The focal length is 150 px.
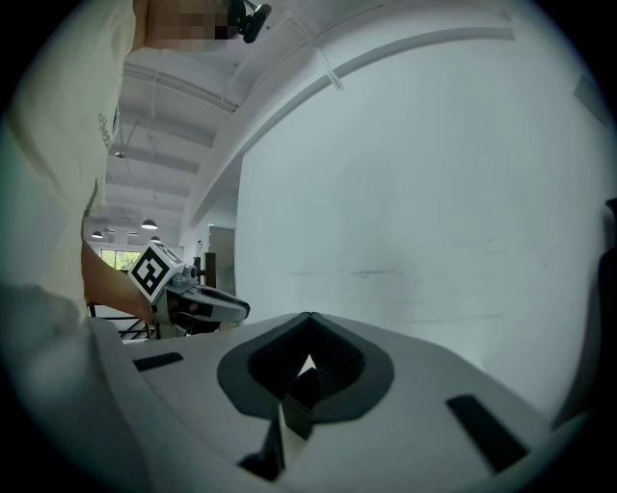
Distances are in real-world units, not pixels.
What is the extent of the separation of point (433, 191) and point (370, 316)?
0.428 meters

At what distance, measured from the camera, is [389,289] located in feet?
1.300

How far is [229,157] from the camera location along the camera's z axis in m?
1.309

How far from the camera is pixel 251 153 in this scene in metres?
1.086

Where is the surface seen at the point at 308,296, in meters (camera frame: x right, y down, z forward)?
(-0.002, 0.212, 0.589)

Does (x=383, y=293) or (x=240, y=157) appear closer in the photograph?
(x=383, y=293)

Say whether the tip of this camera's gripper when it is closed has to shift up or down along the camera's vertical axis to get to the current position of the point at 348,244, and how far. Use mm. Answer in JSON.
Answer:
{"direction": "up", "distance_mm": 58}

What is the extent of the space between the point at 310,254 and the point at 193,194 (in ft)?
13.658

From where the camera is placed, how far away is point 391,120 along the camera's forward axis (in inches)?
15.68

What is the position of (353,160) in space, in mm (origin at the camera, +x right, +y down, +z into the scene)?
(167, -325, 497)

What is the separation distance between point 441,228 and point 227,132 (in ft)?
8.850

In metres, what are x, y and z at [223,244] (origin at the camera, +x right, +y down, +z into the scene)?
(-2.816, -0.045, 4.360)

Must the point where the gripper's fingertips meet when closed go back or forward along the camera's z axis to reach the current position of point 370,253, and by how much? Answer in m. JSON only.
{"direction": "forward", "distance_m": 0.338}

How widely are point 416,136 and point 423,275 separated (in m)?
0.449

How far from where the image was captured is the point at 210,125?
6.998ft

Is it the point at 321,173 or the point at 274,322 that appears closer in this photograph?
the point at 274,322

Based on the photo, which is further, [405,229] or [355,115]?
[355,115]

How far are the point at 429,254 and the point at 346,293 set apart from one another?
288mm

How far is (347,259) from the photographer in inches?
19.47

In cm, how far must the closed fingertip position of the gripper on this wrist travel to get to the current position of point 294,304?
58.1

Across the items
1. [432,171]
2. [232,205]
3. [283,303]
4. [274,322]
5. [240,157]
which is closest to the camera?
[274,322]

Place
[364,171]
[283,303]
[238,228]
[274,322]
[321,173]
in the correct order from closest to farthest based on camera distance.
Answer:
1. [274,322]
2. [364,171]
3. [321,173]
4. [283,303]
5. [238,228]

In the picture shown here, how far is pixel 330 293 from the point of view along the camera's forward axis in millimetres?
527

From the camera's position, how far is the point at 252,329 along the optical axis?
3.19 inches

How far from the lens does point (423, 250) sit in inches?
13.59

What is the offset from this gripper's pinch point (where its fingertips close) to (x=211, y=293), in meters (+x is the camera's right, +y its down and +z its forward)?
(-0.184, 0.041, 0.141)

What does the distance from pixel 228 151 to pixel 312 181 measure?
4.855ft
